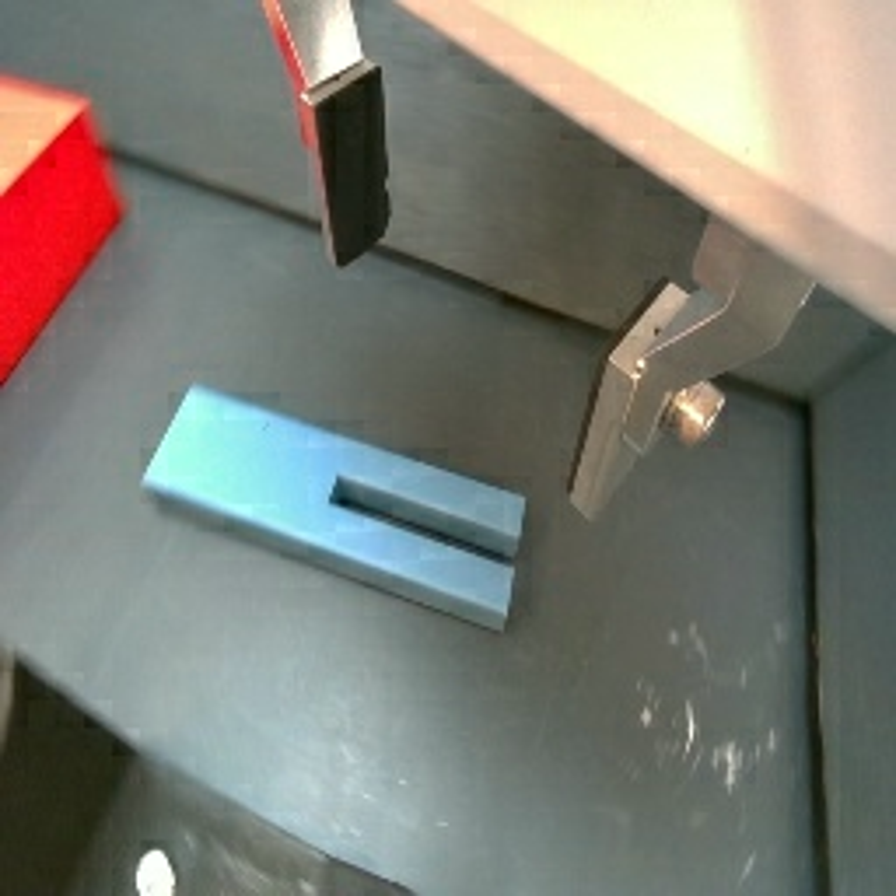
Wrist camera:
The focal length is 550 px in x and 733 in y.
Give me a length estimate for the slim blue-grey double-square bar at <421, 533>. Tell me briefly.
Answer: Probably 15 centimetres.
